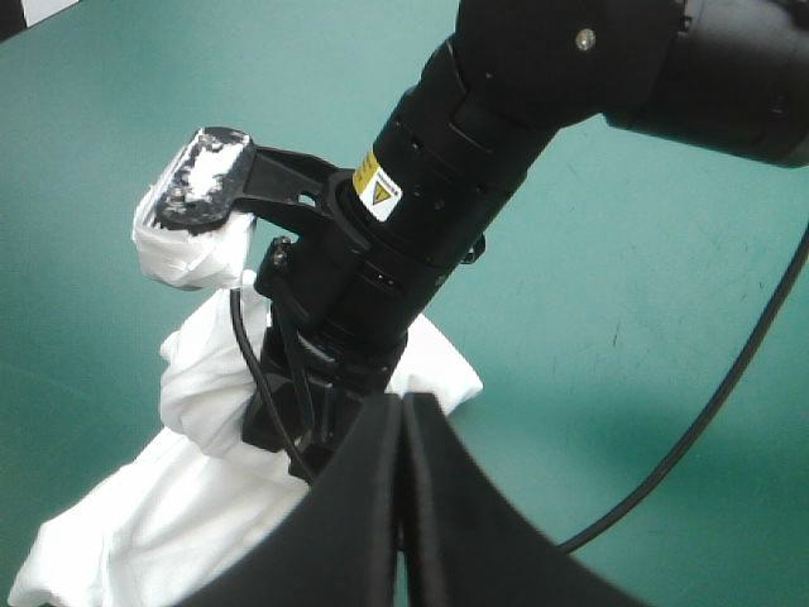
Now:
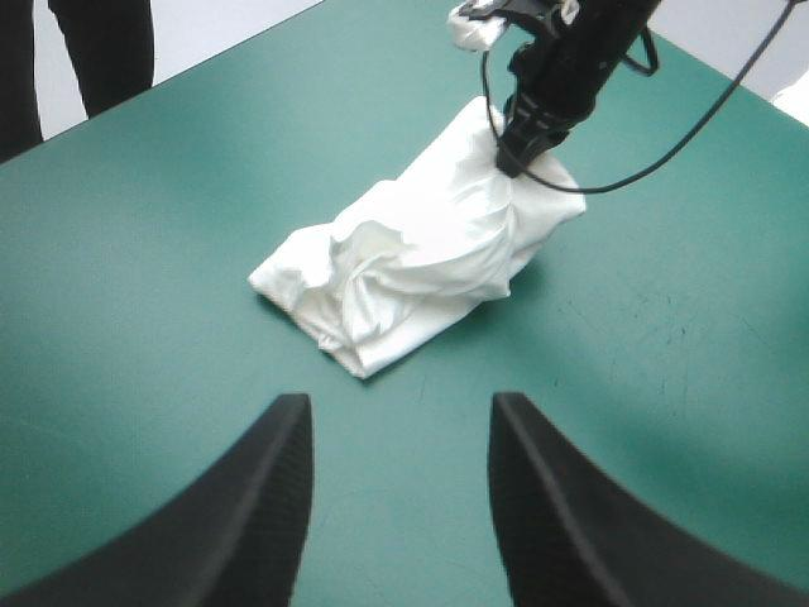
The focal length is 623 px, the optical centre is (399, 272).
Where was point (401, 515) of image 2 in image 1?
hidden
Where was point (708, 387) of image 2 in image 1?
[784, 351]
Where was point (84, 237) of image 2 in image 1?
[71, 152]
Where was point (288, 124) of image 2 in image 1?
[307, 20]
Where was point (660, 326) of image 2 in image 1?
[733, 279]
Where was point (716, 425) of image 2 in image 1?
[790, 395]
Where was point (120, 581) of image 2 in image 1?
on the gripper
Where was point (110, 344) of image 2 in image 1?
[106, 281]
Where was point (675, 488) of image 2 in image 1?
[741, 465]
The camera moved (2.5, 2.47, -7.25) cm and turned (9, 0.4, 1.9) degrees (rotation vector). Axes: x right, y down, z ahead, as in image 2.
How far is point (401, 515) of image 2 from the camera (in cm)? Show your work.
Match in image 1: hidden, so can't triangulate
Depth by eye ≈ 45.2 cm
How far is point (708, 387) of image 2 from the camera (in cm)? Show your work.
Match in image 1: (784, 351)
Lens distortion: small
Without the rotation = (784, 351) rotated by (-9, -0.4, -1.9) degrees = (794, 439)
Shift in x = 794 − 708 = 86 px
Pixels from centre = 794 − 399 = 395 px
Depth = (focal length × move right − pixels from centre × move ahead) ÷ shift = (623 × 2.5 − 395 × (-7.25)) ÷ 86 = (1557.5 − (-2863.75)) ÷ 86 = 4421.25 ÷ 86 = 51.4 cm
